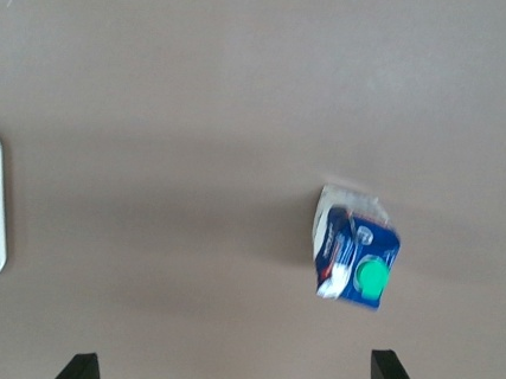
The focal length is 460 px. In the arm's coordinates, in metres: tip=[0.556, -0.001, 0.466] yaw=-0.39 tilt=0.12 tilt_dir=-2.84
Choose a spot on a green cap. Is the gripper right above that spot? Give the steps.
Green cap: pixel (372, 275)
Spot straight below the gripper: (285, 170)
Error right in the image ≈ 0.089 m
Error up in the image ≈ -0.073 m
Image right, in the arm's axes = (cos(yaw), sin(yaw)) = (cos(-0.39), sin(-0.39)) = (0.925, -0.380)
Image up, in the arm's axes = (-sin(yaw), cos(yaw)) = (0.380, 0.925)
Move = error right * image right + error up * image up = 0.089 * (0.925, -0.380) + (-0.073) * (0.380, 0.925) = (0.055, -0.101) m
Goal = tip + move = (0.556, -0.001) + (0.055, -0.101) = (0.611, -0.102) m
Length of the move = sqrt(0.055^2 + (-0.101)^2) = 0.115 m
Lined up (within 0.02 m)? 0.115 >= 0.02, so no
